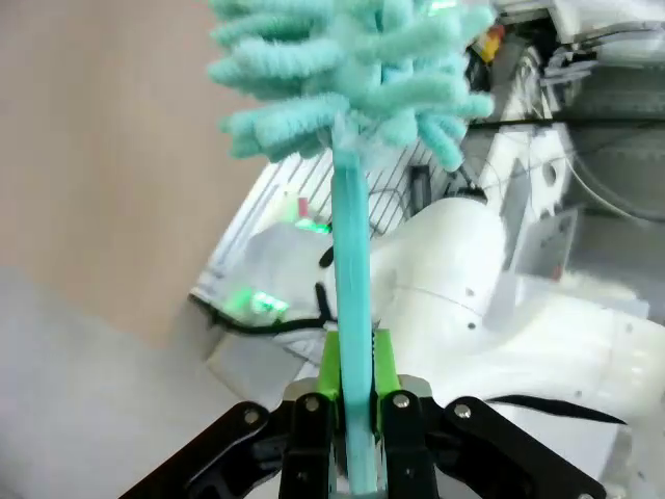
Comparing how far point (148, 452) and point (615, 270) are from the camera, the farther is point (615, 270).
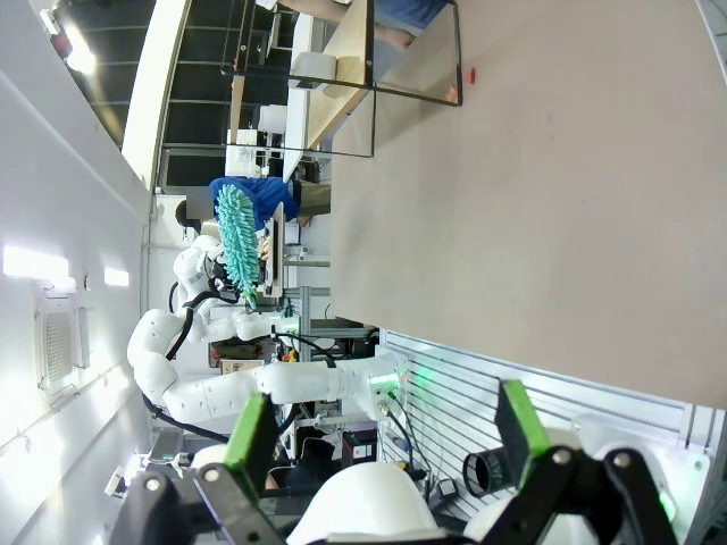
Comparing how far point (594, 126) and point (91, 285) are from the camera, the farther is point (91, 285).
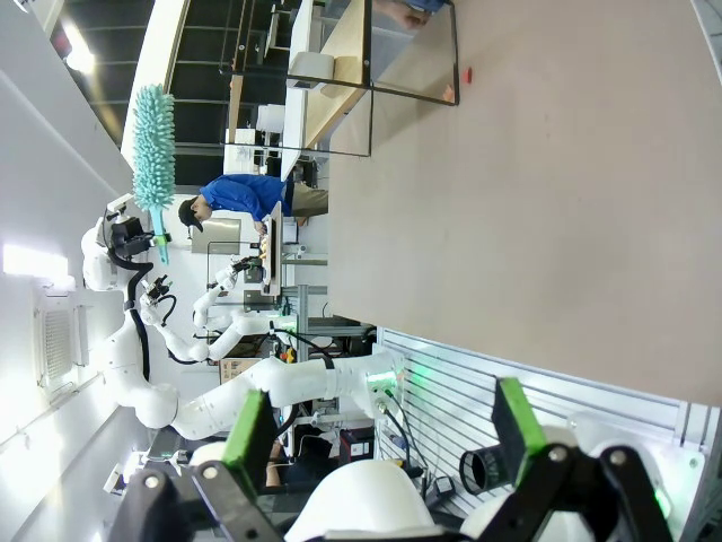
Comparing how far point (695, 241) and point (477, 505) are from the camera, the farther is point (477, 505).
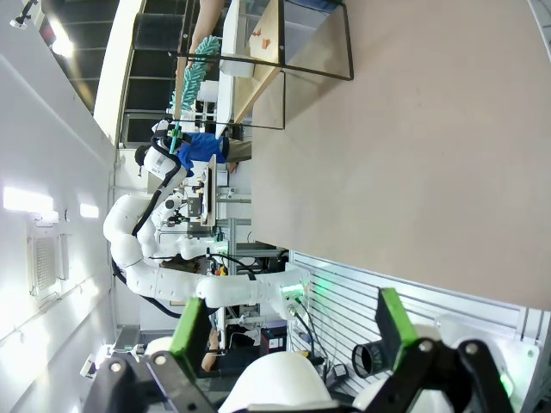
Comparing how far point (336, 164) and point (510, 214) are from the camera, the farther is point (336, 164).
